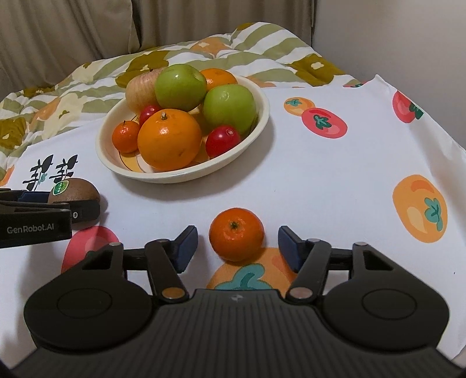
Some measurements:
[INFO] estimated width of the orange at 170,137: 0.058 metres
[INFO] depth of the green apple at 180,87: 0.189 metres
